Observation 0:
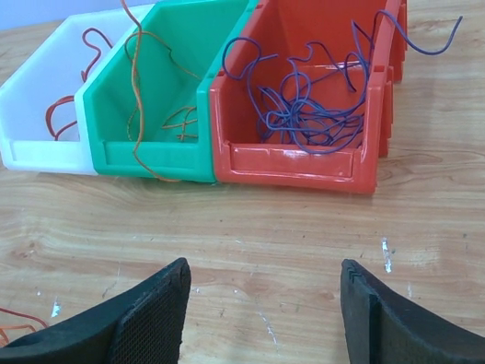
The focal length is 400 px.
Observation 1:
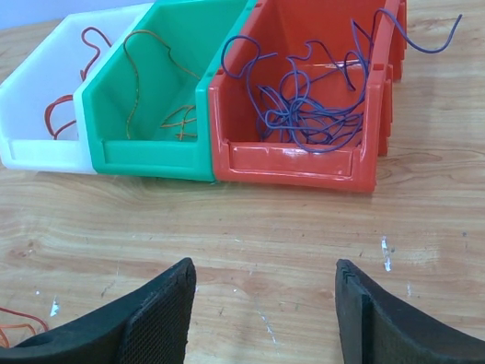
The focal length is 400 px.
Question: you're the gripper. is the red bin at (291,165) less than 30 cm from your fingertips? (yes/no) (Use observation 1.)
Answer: yes

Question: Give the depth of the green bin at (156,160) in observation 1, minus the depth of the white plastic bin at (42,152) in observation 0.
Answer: -5.1 cm

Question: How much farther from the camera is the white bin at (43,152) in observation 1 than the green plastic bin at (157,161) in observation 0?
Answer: 5.0 cm

